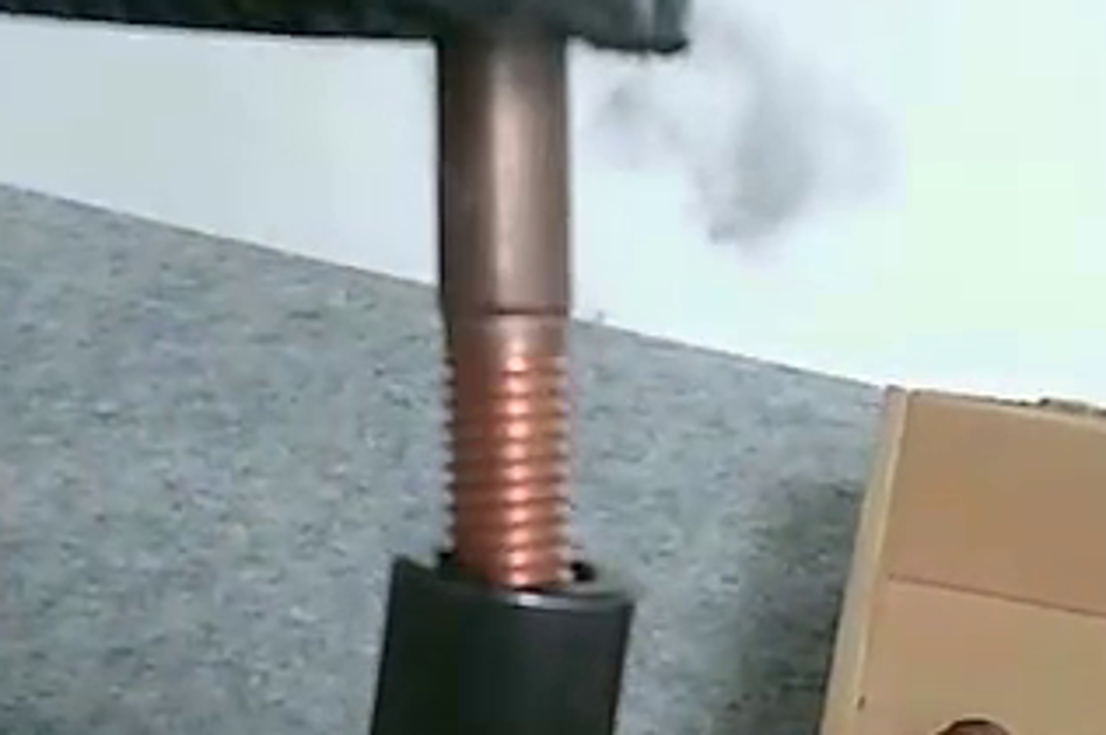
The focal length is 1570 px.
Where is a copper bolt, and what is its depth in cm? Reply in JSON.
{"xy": [502, 85], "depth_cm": 11.5}
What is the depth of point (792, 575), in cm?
38.0
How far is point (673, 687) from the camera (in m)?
0.340
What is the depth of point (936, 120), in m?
0.430
